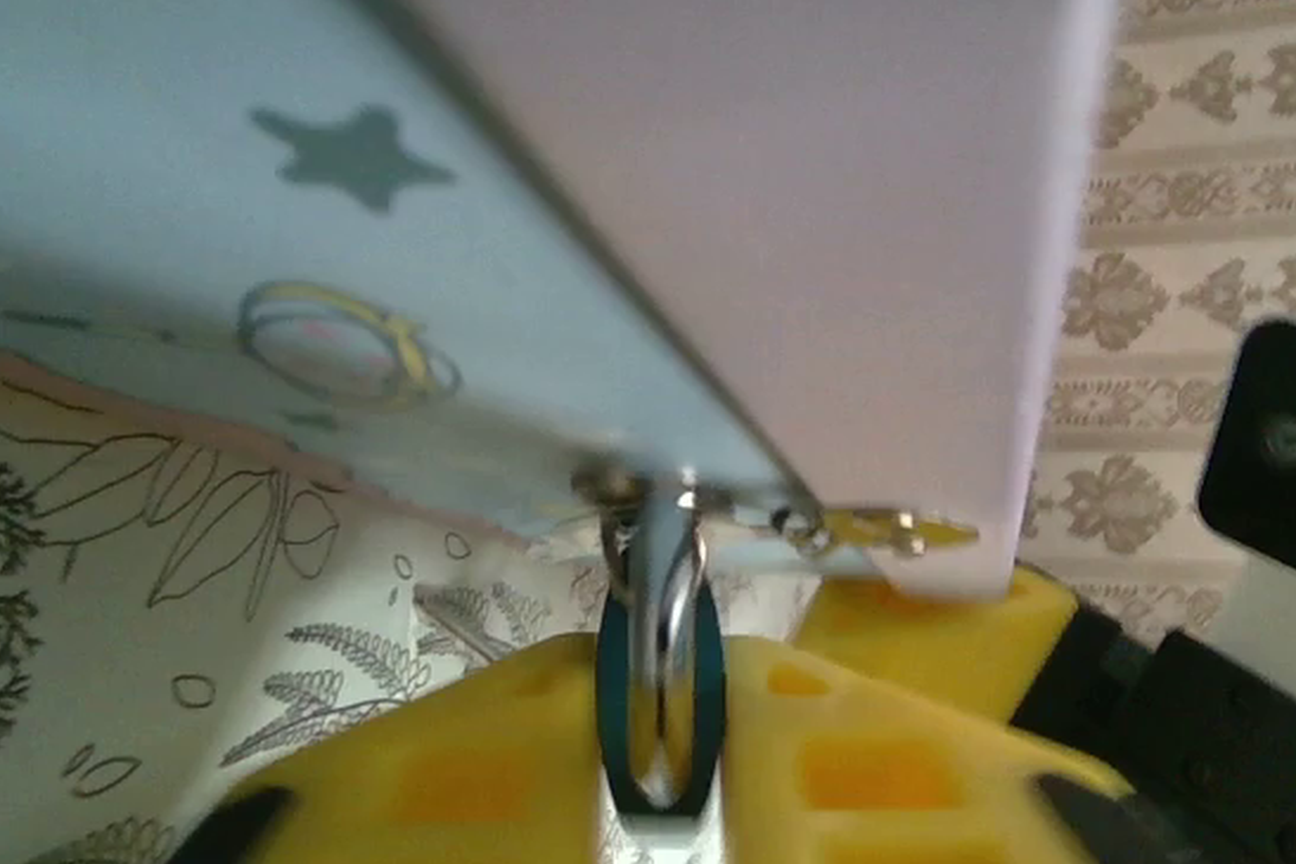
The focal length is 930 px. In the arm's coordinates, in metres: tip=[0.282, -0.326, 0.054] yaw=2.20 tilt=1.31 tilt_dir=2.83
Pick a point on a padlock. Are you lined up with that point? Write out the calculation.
Padlock: at (659, 600)
Going straight down, the gripper lands at: (335, 657)
Offset right in the image ≈ -0.016 m (as if seen from straight overhead; perspective puts the point's pixel right of the landing spot)
Offset up in the image ≈ 0.009 m
Image right, in the arm's axes = (cos(yaw), sin(yaw)) = (cos(2.20), sin(2.20)) = (-0.589, 0.808)
Image up, in the arm's axes = (-sin(yaw), cos(yaw)) = (-0.808, -0.589)
Move = offset right × image right + offset up × image up = -0.016 × (-0.589, 0.808) + 0.009 × (-0.808, -0.589) = (0.002, -0.018) m
Goal = tip + move = (0.282, -0.326) + (0.002, -0.018) = (0.284, -0.344) m
Distance to move = √(0.002² + (-0.018)²) = 0.018 m
Lined up (within 0.02 m)? 0.018 < 0.02, so yes
